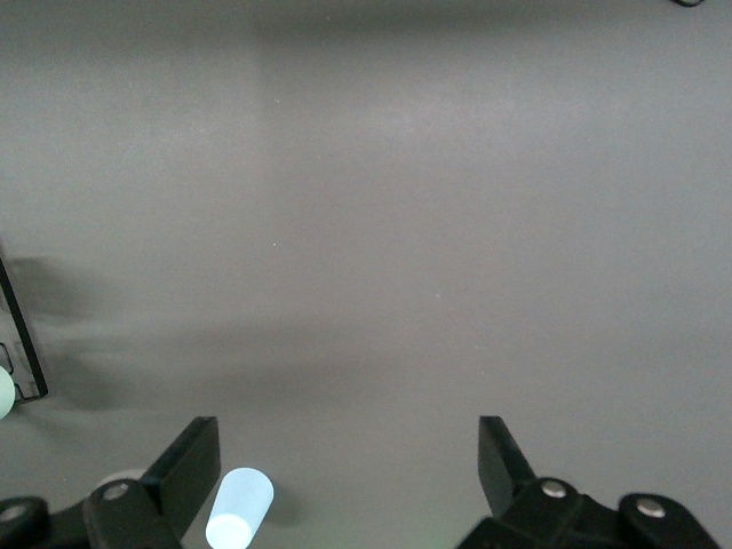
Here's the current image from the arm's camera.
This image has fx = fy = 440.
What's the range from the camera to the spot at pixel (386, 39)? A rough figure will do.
0.51 meters from the camera.
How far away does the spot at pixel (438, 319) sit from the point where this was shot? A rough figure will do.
That's 0.58 meters.
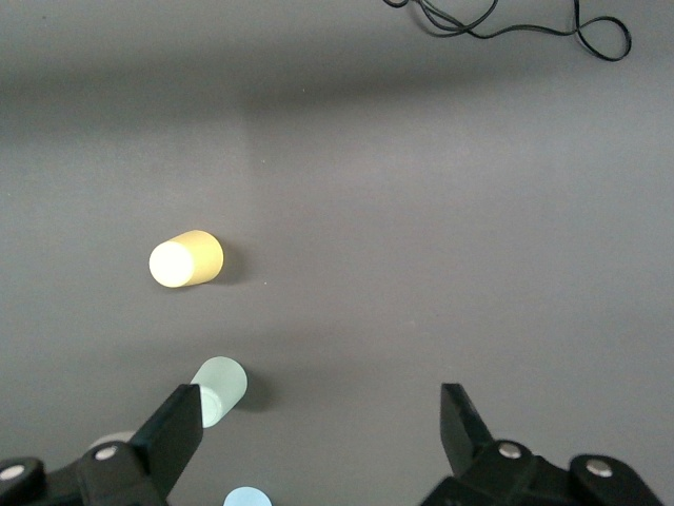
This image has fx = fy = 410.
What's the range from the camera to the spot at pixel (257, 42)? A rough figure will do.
0.55 meters from the camera.
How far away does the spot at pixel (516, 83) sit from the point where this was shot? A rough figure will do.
That's 0.54 meters.
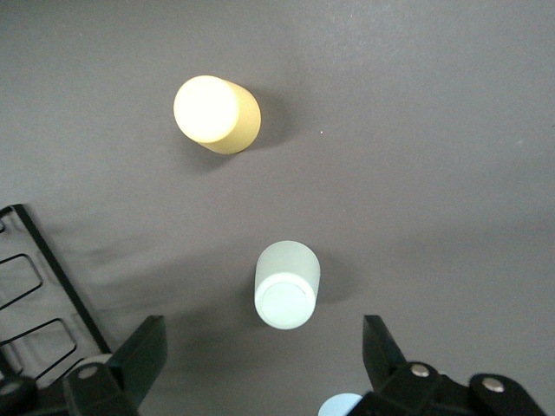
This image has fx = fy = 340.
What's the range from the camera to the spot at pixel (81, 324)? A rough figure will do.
0.41 meters from the camera.
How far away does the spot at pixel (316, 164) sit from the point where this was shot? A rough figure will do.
That's 0.37 meters.
